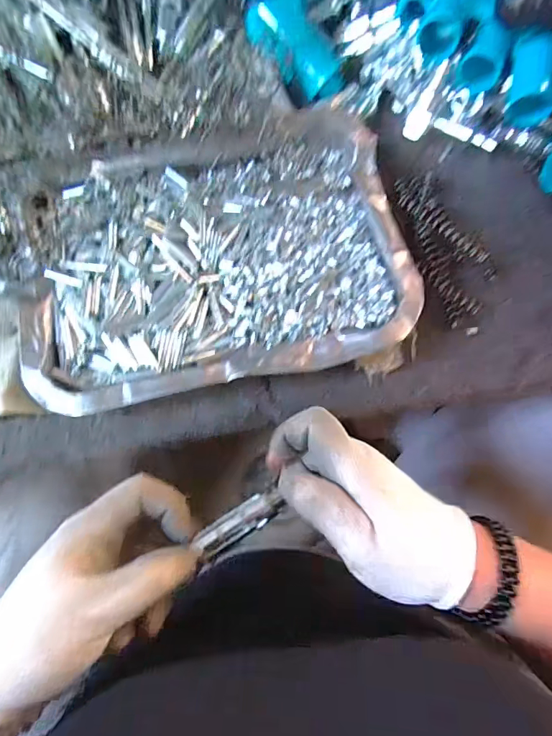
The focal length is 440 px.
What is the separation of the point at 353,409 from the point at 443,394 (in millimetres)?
64

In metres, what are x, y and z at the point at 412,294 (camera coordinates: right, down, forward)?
(0.087, -0.047, 0.282)

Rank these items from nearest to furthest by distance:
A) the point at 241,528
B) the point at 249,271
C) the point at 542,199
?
the point at 241,528 < the point at 249,271 < the point at 542,199

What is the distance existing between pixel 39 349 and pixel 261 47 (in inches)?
11.37

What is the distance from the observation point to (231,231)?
1.023 ft

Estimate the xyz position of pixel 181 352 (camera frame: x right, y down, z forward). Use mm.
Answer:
(-61, -10, 283)

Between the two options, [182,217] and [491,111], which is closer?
[182,217]

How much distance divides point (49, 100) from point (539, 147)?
36.9cm

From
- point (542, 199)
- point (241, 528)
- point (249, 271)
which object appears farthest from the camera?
point (542, 199)

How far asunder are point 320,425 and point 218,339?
8.7 cm

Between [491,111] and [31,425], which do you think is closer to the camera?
[31,425]

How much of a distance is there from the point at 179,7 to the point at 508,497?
1.633 feet

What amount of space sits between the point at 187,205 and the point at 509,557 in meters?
0.299

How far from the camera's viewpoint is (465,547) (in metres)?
0.242

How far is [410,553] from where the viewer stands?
233mm

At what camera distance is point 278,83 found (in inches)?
14.15

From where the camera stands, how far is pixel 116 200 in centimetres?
30.3

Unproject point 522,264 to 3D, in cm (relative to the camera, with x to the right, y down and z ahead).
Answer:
(18.2, -7.7, 32.6)

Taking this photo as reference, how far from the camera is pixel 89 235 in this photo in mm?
292

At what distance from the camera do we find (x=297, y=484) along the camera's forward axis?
25.1cm

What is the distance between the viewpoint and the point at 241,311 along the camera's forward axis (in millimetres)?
293

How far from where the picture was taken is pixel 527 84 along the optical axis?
1.023ft
